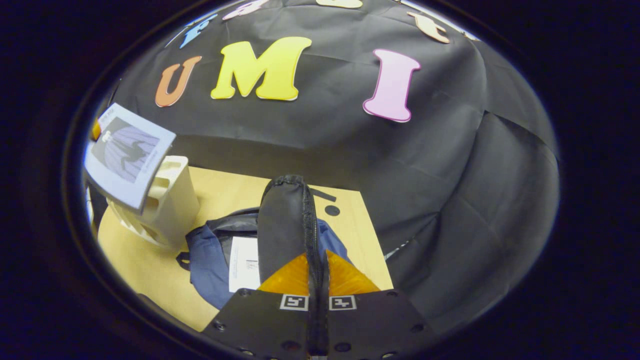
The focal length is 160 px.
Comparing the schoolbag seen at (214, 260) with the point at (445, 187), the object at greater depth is the point at (445, 187).
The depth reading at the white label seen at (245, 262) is 0.325 m.
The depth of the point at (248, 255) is 0.344 m.
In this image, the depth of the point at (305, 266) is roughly 0.112 m.
